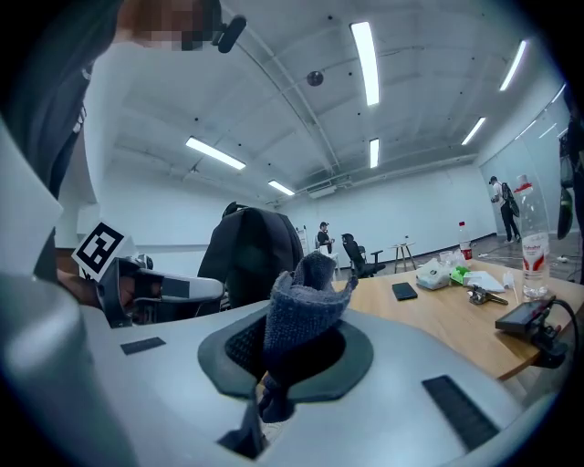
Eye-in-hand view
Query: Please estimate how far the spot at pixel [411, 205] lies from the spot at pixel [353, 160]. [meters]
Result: 2.36m
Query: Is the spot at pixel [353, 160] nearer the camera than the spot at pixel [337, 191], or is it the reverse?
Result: the spot at pixel [353, 160]
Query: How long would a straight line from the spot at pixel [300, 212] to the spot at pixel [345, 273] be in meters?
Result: 2.80m
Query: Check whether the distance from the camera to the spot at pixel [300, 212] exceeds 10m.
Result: no
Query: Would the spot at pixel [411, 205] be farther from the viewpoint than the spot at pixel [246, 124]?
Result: yes
